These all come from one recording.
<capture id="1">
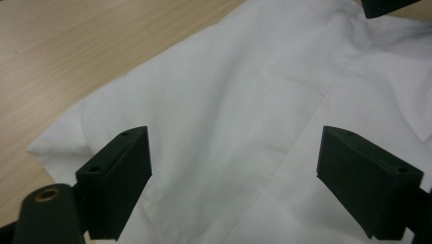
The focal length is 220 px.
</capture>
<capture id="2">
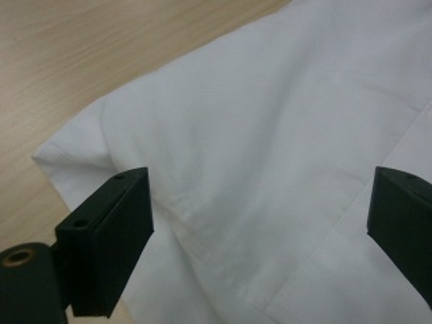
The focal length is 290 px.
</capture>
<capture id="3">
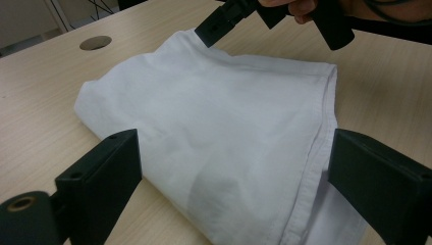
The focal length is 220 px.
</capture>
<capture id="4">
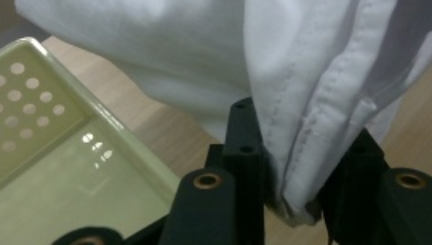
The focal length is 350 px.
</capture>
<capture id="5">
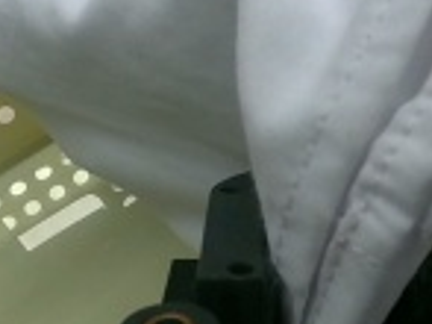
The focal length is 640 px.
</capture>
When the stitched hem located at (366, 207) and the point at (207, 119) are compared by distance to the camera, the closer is the stitched hem located at (366, 207).
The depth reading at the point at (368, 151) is 2.8 inches.
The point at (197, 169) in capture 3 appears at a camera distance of 5.6 inches.
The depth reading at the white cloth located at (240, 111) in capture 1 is 6.9 inches.
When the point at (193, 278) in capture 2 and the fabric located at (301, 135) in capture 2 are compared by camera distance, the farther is the fabric located at (301, 135) in capture 2.
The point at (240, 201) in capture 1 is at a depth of 5.6 inches.
